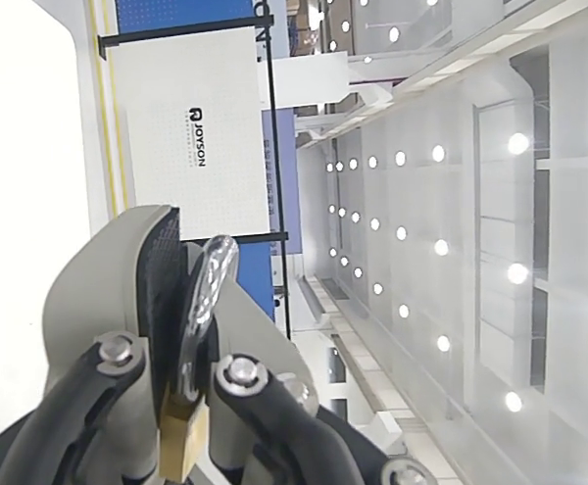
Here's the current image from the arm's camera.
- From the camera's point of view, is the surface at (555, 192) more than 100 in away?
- yep
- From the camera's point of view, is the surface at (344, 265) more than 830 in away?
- nope
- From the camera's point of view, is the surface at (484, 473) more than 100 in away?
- yep
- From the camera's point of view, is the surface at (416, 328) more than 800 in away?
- nope
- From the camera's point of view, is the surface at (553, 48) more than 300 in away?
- nope
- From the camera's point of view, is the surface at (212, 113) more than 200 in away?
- nope
